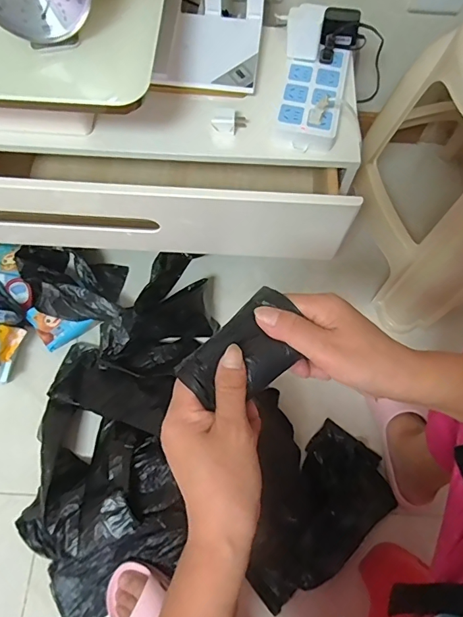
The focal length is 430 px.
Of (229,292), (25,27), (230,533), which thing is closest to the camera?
(230,533)

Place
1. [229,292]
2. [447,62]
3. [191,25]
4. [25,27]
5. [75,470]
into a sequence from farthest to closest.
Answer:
1. [229,292]
2. [75,470]
3. [191,25]
4. [447,62]
5. [25,27]

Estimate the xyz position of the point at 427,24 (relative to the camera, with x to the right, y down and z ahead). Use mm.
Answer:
(358, -520, 749)

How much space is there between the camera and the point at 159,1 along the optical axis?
565 mm

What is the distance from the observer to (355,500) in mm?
714

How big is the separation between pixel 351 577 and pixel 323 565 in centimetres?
7.2

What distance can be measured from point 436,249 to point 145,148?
1.589 feet

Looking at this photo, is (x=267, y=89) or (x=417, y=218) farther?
(x=417, y=218)

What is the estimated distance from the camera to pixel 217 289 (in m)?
0.888

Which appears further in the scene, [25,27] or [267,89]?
[267,89]

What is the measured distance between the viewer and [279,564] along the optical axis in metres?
0.675

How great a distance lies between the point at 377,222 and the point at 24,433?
72.5 centimetres

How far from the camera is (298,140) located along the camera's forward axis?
609mm

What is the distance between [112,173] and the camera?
791 mm

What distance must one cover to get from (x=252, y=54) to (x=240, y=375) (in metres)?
0.553

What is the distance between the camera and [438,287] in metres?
0.724

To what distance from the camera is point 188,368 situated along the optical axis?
0.299 m

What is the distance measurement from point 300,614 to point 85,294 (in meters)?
0.622

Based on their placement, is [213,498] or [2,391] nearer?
[213,498]

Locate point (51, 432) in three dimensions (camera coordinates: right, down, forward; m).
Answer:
(-0.295, 0.200, 0.729)

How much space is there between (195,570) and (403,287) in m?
0.629

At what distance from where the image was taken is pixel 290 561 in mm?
675

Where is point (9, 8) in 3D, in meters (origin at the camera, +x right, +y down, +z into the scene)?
(-0.248, -0.338, 0.467)
